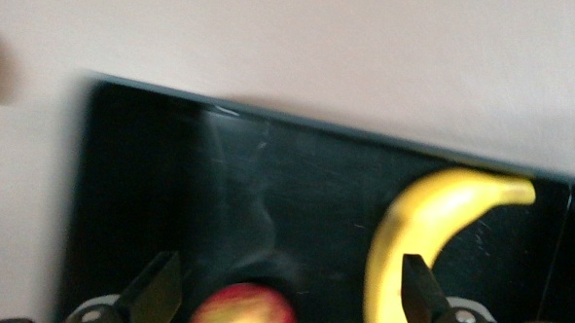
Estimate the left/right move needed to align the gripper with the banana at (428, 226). Right: 0.082m.
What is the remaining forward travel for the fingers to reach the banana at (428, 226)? About 0.073m.
